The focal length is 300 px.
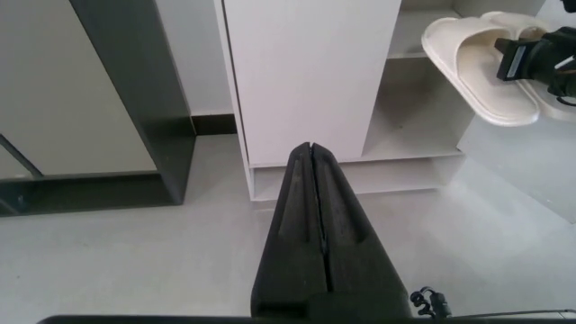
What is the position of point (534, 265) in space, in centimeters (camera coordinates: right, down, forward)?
(32.5, 13.2, 38.6)

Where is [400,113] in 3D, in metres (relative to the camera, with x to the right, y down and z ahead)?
(0.169, -0.078, 0.438)

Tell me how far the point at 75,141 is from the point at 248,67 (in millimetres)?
219

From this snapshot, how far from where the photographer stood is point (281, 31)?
253 mm

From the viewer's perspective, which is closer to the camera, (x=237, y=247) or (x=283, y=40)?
(x=283, y=40)

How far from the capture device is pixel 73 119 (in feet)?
1.002

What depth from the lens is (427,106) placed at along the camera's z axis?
444mm

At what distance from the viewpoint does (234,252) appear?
0.393m

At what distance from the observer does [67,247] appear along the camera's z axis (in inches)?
15.74

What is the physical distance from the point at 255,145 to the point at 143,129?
12.5cm

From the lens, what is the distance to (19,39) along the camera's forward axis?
24.2 centimetres

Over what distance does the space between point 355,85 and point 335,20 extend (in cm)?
7.2

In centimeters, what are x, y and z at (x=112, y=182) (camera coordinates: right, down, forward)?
(-26.1, 2.4, 44.0)

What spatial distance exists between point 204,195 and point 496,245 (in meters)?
0.423

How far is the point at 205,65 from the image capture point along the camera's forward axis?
44.9 centimetres

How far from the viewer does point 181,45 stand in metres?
0.420

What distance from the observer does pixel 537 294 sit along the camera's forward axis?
36.4 cm

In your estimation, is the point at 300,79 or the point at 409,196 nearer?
the point at 300,79

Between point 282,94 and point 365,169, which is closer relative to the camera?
point 282,94

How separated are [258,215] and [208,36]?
26.5 cm
